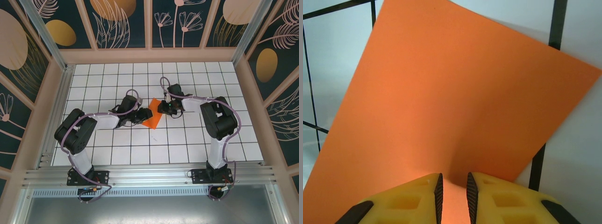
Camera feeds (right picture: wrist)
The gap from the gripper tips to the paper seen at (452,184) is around 0.3 in.
